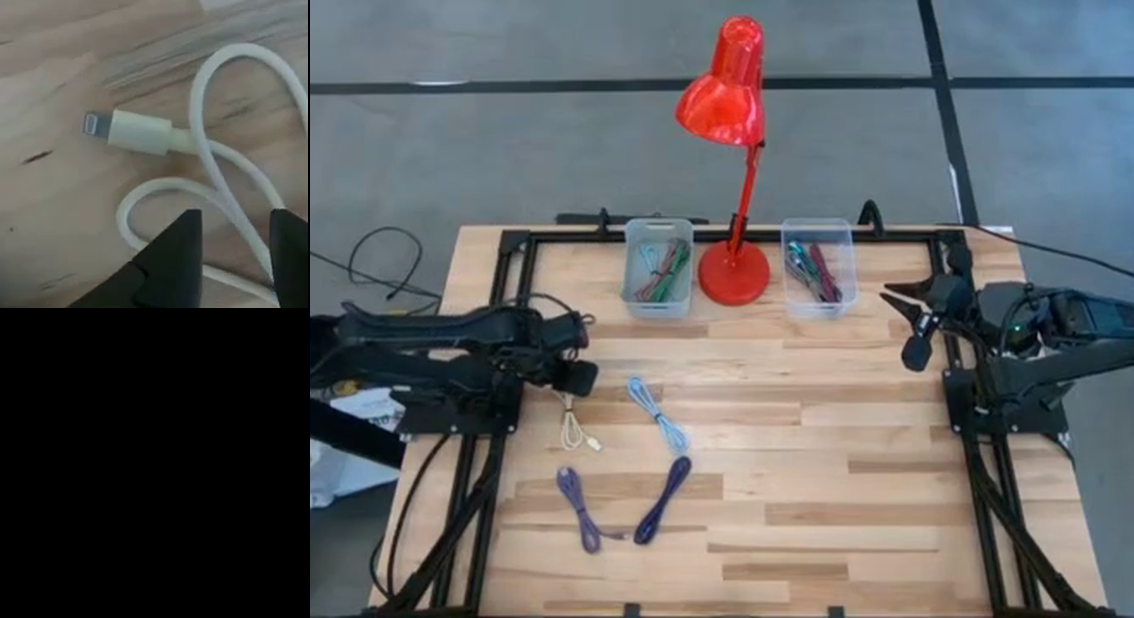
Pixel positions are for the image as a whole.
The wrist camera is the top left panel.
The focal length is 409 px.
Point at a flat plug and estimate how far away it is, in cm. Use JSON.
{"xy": [126, 128], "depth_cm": 10.7}
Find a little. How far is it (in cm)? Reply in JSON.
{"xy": [235, 282], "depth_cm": 12.6}
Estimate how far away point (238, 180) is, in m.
0.12
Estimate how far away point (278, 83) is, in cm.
11.0
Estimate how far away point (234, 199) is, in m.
0.12
